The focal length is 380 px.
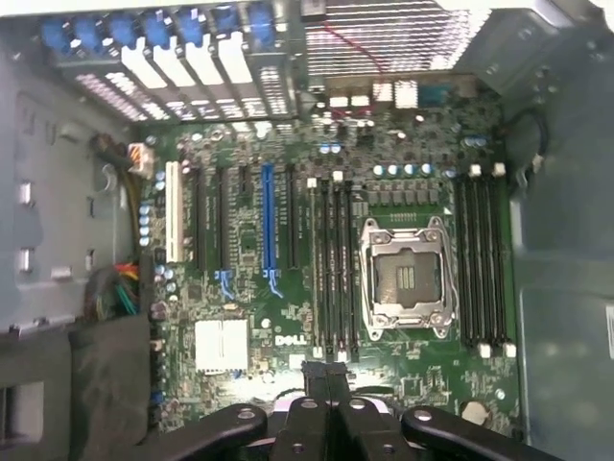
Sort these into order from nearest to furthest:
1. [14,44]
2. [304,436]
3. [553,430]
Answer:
[304,436] → [14,44] → [553,430]

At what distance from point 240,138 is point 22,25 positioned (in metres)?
0.164

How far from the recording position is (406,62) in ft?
0.929

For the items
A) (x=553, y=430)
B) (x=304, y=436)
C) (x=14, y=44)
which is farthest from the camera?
(x=553, y=430)

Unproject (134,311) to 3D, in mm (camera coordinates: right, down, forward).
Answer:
(-139, 62, 304)

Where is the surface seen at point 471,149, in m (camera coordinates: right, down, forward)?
(0.144, -0.074, 0.327)

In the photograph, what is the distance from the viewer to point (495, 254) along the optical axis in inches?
12.53

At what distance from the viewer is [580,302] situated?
23.9cm

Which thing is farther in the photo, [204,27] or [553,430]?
[553,430]

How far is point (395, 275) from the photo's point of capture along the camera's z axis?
32.0 centimetres

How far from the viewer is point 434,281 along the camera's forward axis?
319 mm

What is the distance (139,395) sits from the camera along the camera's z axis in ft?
0.931

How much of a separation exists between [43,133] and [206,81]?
0.108m

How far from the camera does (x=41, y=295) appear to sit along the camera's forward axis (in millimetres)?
225

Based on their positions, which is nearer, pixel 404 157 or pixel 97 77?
pixel 97 77

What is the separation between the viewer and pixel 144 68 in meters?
0.243

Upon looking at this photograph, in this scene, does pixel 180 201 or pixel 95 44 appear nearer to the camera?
pixel 95 44

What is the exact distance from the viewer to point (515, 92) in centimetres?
27.5

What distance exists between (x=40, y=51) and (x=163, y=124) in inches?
4.60

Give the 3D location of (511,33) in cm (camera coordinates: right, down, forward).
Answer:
(12.3, -12.1, 22.3)

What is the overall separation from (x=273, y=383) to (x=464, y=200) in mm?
226

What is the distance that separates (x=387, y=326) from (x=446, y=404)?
0.273ft

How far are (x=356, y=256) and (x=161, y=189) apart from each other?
0.592 feet
